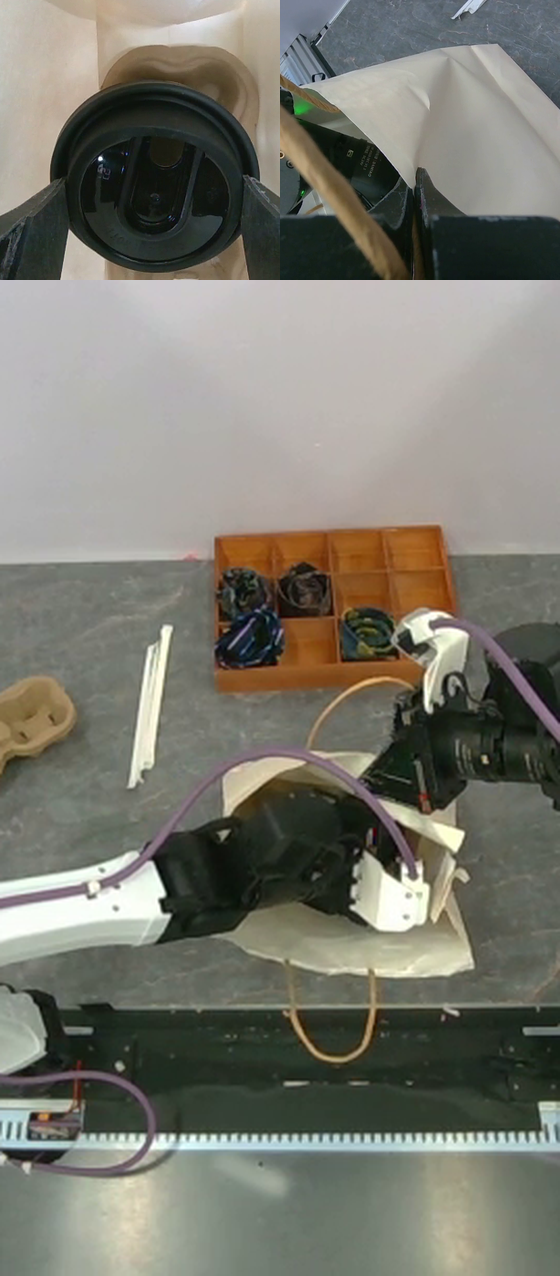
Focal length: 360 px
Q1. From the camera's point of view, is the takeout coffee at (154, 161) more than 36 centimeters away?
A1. No.

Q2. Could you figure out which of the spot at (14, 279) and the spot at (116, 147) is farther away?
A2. The spot at (116, 147).

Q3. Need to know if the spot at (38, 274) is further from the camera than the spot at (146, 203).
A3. No.

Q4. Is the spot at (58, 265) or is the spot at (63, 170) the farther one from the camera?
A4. The spot at (63, 170).

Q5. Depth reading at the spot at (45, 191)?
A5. Approx. 12.9 centimeters.

